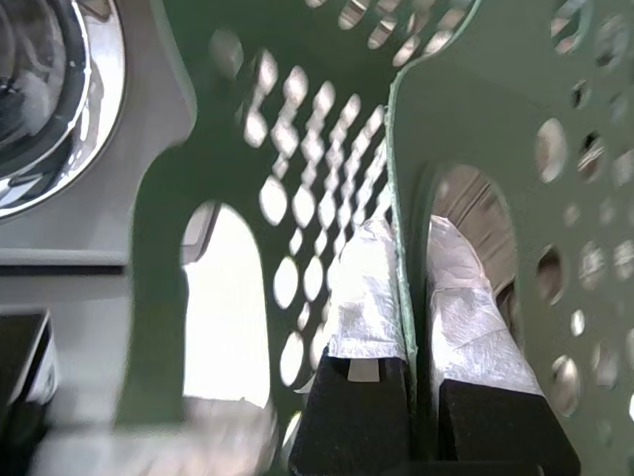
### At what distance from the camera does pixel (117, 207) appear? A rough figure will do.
101 centimeters

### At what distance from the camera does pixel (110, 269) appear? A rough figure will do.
108 centimeters

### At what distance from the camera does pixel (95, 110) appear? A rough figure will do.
90 centimeters

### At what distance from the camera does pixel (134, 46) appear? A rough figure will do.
91 centimeters

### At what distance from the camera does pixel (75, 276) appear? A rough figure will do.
103 centimeters

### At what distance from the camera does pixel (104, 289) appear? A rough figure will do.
108 centimeters

